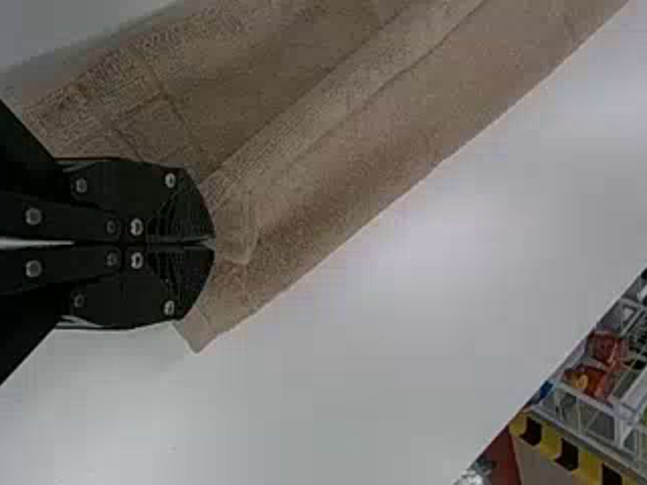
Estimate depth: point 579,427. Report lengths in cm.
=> 144.3 centimeters
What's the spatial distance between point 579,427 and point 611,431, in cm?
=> 51.2 centimeters
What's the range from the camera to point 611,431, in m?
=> 1.774 meters
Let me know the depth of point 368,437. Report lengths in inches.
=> 15.7 inches
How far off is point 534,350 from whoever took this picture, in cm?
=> 52.1 centimeters
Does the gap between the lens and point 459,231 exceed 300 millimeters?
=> yes
